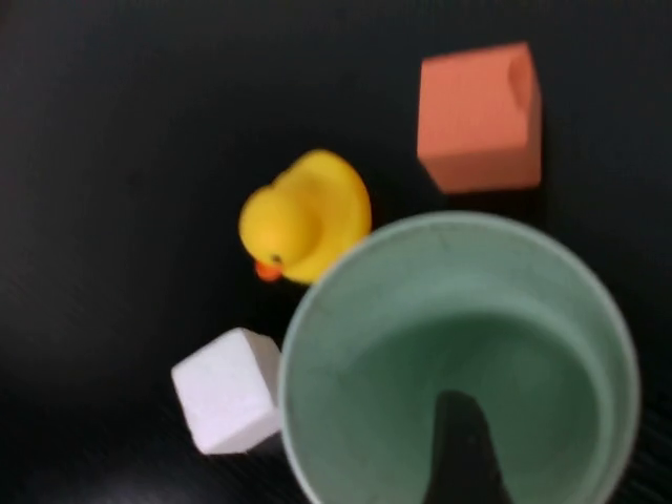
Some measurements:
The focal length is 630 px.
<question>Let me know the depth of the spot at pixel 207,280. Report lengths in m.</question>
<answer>Somewhere near 0.291 metres.</answer>
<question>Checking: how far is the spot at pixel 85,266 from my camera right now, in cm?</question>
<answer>That's 31.9 centimetres.</answer>
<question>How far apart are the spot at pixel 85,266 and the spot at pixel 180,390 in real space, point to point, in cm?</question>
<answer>It's about 10.9 centimetres.</answer>
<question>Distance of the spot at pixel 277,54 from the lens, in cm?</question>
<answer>The spot at pixel 277,54 sits about 31.3 centimetres away.</answer>
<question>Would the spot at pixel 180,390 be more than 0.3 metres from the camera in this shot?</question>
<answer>No.</answer>
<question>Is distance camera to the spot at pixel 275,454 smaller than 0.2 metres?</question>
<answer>No.</answer>
